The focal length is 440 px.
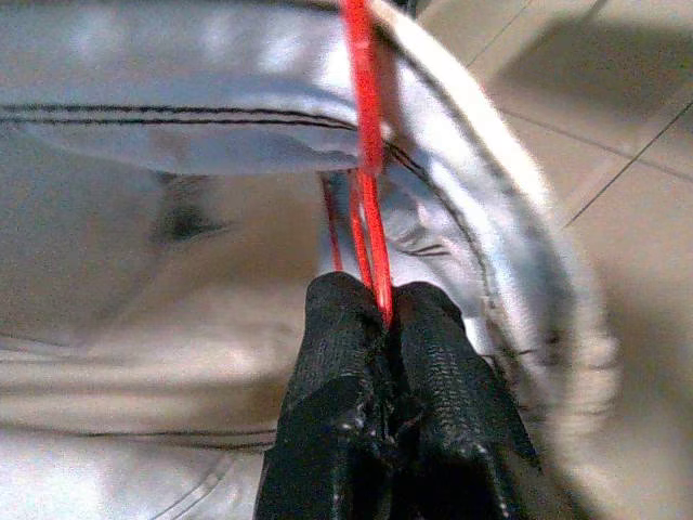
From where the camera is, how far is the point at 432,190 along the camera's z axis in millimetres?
80

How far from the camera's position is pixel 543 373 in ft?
0.261

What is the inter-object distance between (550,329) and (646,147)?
88.1cm

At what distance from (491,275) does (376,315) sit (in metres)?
0.022

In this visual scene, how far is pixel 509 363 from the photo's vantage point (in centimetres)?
8.5

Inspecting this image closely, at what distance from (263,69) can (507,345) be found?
0.221 ft

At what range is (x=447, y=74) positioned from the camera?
0.066 meters

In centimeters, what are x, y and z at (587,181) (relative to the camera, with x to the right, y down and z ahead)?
(44.4, -13.6, 80.5)

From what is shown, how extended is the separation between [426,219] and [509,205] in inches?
0.79

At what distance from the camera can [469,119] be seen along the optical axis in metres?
0.067

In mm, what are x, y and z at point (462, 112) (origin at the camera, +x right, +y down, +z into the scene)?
(18, -22, 67)

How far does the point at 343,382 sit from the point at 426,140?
0.041m

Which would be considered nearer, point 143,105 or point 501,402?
point 501,402

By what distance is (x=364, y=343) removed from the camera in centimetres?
7.0

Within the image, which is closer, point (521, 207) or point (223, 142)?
point (521, 207)

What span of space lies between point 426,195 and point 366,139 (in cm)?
1.6

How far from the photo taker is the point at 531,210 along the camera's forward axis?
0.068m

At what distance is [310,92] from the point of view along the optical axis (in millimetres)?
77

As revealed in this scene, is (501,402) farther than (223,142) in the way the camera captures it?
No

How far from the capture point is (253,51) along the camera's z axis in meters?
0.073

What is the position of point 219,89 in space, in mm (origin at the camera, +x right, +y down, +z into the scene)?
(-24, -30, 80)
